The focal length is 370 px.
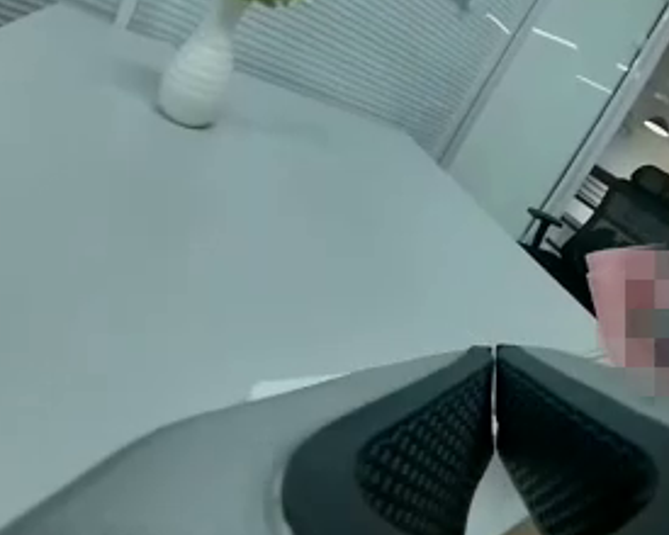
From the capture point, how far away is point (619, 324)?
0.669 feet

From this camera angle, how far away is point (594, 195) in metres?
1.943

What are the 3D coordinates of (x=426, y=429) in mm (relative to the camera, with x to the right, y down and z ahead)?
(18, 38, 84)

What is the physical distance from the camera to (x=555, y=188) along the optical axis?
6.076 feet

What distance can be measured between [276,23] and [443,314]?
2.912ft

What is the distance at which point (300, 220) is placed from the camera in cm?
50.9

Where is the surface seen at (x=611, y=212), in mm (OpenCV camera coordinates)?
(1457, -234, 1579)

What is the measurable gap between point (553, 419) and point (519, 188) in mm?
1981

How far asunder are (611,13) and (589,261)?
193.0 centimetres

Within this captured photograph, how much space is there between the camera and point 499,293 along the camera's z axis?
54.4cm

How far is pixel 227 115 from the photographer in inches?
26.75

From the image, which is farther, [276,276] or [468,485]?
[276,276]

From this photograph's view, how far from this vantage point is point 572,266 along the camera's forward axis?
1.697 metres

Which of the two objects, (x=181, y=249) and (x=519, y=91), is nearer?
(x=181, y=249)

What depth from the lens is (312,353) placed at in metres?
0.346

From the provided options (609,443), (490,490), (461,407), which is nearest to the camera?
(609,443)

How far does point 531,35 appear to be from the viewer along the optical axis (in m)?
1.169

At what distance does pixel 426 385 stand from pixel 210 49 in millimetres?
581

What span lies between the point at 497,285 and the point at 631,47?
77.11 inches

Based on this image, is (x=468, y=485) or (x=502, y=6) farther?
(x=502, y=6)

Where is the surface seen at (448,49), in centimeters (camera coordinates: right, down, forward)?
(34.3, -74.3, 107.8)

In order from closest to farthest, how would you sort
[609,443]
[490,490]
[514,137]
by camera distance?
[609,443] → [490,490] → [514,137]

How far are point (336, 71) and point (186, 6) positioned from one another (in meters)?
0.453
